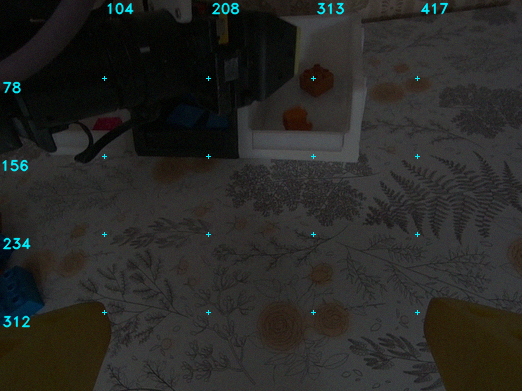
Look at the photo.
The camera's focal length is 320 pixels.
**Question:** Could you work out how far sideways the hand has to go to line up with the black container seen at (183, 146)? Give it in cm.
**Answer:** 8.5 cm left.

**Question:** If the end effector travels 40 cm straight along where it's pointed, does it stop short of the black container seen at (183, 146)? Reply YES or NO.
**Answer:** NO.

